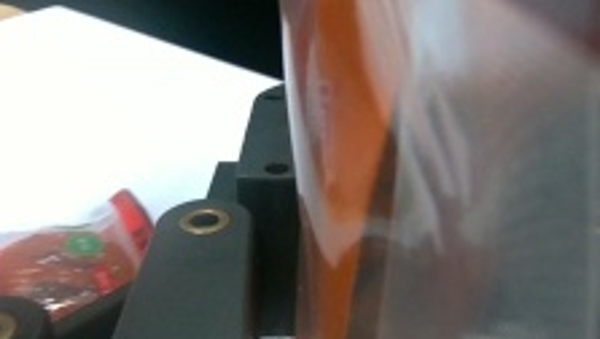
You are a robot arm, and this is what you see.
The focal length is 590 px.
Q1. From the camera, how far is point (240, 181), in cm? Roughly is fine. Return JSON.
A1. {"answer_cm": 9}

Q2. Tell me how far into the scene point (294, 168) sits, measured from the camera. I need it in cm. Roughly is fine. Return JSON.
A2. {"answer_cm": 9}

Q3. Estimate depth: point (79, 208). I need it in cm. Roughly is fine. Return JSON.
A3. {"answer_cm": 34}

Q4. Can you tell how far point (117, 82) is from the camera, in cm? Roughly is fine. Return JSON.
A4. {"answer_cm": 48}

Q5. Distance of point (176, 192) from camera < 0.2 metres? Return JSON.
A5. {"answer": false}

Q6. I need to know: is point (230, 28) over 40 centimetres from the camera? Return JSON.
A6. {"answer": true}

